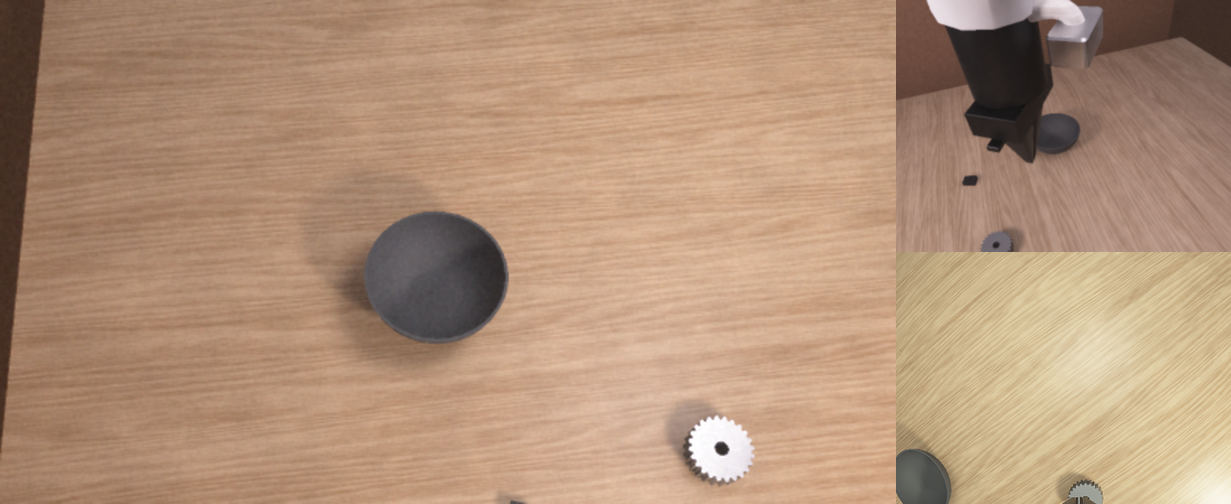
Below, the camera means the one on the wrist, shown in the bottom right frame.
How far does the camera sit from the gear seen at (1087, 491)? I need it in cm. -> ~40.5 centimeters
If I drew a straight line from the bowl seen at (921, 483) to the gear seen at (1087, 491), how long would it be? I need it in cm. -> ~33.5 centimeters
What distance is the bowl seen at (921, 483) from the camera at? I need it in cm. -> ~45.7 centimeters
what is distance of the surface at (1073, 344) to the camera
I need it in cm. -> ~44.2 centimeters
Is the surface at (1129, 368) less than 67 centimeters away from where the picture was taken? -> Yes
